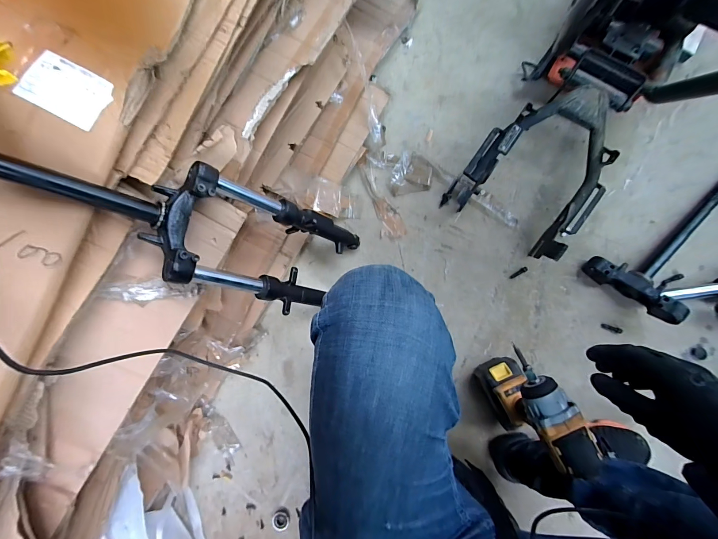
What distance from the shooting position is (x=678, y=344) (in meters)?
0.664

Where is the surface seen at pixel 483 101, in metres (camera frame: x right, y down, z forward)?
(0.297, -0.400, 0.758)

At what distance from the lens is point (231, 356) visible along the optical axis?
2.234ft

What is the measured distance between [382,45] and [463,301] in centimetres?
62.1

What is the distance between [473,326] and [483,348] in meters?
0.050

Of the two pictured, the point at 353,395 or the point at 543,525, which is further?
the point at 543,525

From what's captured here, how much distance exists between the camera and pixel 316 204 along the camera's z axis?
2.295ft

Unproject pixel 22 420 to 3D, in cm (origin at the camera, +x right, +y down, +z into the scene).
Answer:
(-44.9, 20.2, 42.5)

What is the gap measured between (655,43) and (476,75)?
1.076 ft

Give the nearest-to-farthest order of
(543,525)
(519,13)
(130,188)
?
(130,188), (543,525), (519,13)

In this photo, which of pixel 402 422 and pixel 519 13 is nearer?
pixel 402 422

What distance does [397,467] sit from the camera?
0.260m

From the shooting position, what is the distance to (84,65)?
40.1cm

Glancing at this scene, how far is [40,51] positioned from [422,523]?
69.1 cm

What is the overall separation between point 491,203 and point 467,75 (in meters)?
0.331

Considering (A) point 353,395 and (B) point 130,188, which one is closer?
(A) point 353,395

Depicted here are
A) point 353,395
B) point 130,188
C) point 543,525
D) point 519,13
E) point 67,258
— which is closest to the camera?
point 353,395

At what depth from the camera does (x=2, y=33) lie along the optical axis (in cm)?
38.8

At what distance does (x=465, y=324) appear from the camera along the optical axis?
0.697 metres

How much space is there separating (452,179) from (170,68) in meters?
0.556

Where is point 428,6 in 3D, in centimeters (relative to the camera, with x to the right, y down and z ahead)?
(17.4, -66.1, 80.2)

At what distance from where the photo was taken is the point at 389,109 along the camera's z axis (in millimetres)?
773

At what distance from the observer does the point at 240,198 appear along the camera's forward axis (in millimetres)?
514
